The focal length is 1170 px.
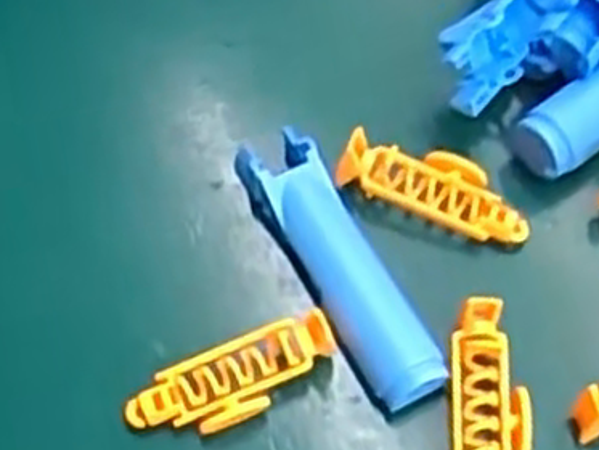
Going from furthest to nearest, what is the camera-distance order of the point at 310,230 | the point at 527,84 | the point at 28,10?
the point at 28,10 → the point at 527,84 → the point at 310,230

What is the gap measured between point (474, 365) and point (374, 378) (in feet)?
0.076

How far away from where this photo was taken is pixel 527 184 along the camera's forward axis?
310 millimetres

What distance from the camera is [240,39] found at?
354mm

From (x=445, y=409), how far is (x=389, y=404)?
15 mm

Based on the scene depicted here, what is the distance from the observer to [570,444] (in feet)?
0.887

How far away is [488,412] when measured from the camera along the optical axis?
263mm

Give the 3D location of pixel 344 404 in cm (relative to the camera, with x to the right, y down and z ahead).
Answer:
(1.0, 4.2, 27.1)

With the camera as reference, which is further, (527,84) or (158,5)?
(158,5)

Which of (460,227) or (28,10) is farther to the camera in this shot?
(28,10)

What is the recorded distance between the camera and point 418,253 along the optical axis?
0.299 meters

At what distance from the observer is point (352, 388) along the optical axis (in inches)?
10.70

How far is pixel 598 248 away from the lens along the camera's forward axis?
30.1 centimetres

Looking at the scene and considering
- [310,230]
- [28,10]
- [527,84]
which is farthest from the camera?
[28,10]

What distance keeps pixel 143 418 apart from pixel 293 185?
0.219ft

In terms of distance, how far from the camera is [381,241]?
0.301 meters

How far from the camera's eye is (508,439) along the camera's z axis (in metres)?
0.261

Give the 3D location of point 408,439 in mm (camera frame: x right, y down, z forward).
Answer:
(25, 49, 267)

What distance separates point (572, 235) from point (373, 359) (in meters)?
0.071

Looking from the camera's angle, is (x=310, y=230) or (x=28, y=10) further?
(x=28, y=10)

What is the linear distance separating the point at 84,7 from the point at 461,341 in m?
0.157

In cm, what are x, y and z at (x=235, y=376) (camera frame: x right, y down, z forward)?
(-1.5, 3.5, 26.7)

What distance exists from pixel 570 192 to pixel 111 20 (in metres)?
0.143
